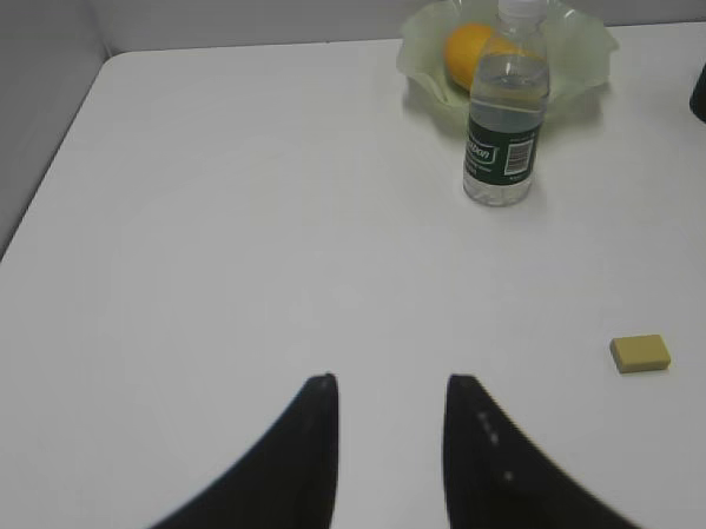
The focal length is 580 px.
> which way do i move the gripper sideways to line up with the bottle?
right
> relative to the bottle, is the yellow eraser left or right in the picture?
right
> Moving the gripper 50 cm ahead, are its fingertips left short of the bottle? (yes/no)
No
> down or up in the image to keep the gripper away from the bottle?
down
